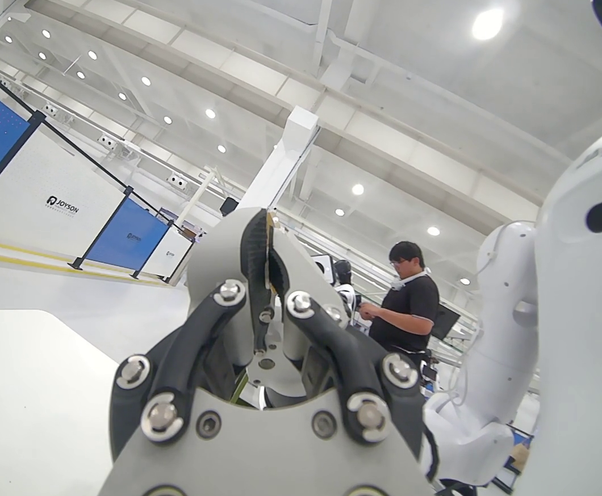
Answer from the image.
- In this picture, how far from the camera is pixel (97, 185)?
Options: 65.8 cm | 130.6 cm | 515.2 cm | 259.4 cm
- 259.4 cm
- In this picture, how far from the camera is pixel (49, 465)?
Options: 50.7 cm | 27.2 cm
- 27.2 cm
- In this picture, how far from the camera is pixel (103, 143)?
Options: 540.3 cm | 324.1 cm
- 540.3 cm
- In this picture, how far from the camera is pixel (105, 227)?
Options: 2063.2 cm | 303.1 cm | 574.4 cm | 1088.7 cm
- 303.1 cm
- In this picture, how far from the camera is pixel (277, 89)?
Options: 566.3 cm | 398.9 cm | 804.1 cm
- 398.9 cm
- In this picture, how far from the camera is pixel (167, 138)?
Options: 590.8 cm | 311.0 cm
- 590.8 cm
